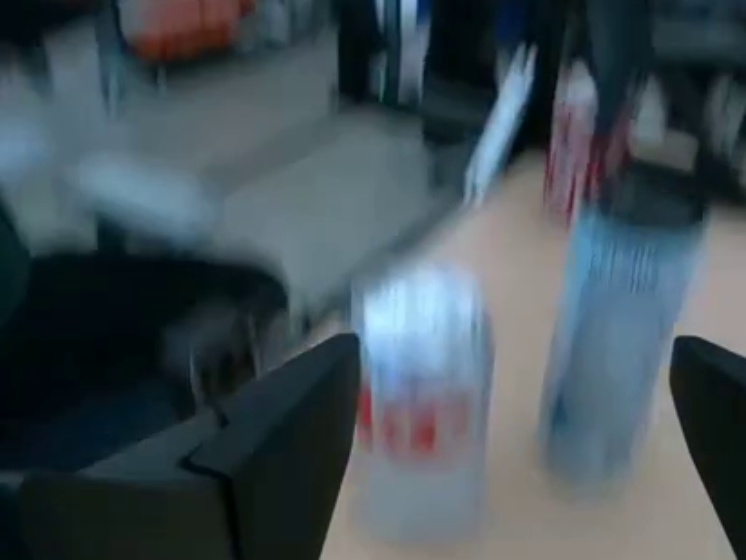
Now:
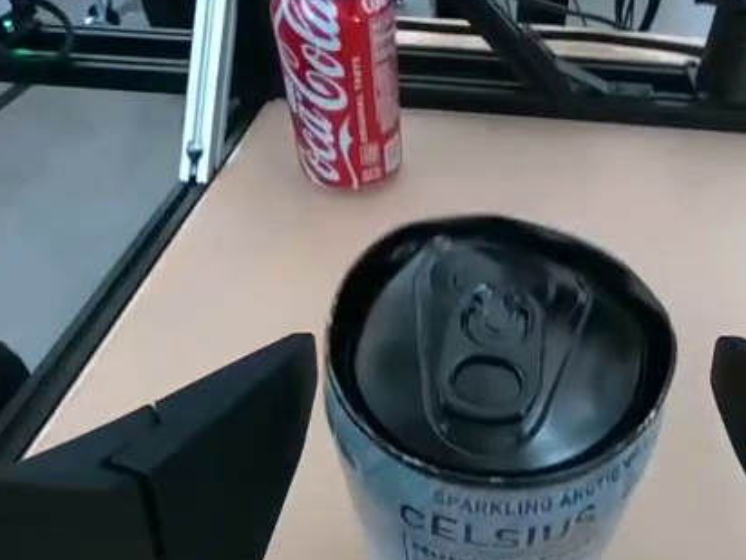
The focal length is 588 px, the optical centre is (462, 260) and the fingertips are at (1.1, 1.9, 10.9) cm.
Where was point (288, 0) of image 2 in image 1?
[569, 99]
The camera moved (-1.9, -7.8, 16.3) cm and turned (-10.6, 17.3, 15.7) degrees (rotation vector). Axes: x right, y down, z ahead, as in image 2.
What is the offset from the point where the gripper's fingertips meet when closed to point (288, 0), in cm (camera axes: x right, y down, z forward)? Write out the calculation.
Match in image 1: (569, 99)
Lens distortion: small
Corrected for the turn = (569, 99) rotated by (10.6, -17.3, -15.7) degrees = (326, -26)
Shift in x = 326 - 288 = 38 px
Pixels from centre = 326 - 462 = -136 px
Depth = (focal length * move right - pixels from centre * move ahead) / shift = (588 * (-1.9) - (-136) * 16.3) / 38 = (-1117.2 - (-2216.8)) / 38 = 1099.6 / 38 = 28.9 cm
Right of the camera = (x - centre x) * depth / focal length = (288 - 462) * 28.9 / 588 = -8.6 cm
Down from the camera = (y - centre y) * depth / focal length = (0 - 260) * 28.9 / 588 = -12.8 cm
Offset = (right, down, depth) - fingertips = (-8.6, -12.8, 28.9) - (1.1, 1.9, 10.9) = (-9.7, -14.7, 18.0) cm
Is that point where the fingertips would close? no
